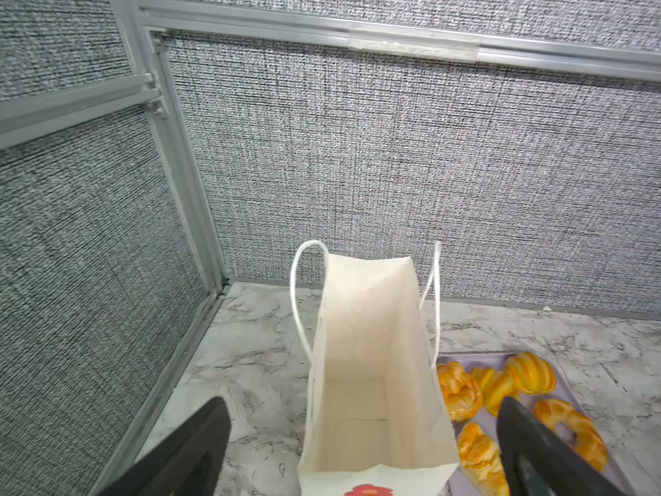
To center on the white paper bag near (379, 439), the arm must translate right.
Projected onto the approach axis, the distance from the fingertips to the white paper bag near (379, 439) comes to 194 millimetres.
